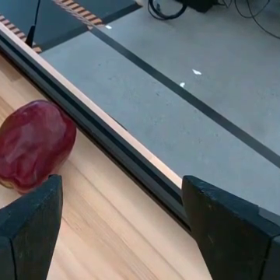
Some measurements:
Query: How far to the left or right of where the gripper is pointing is the dark red apple at (30,144) in cm?
Result: Left by 7.1 cm
Query: How far off is the dark red apple at (30,144) from whoever took this picture in cm?
Result: 21.0 cm
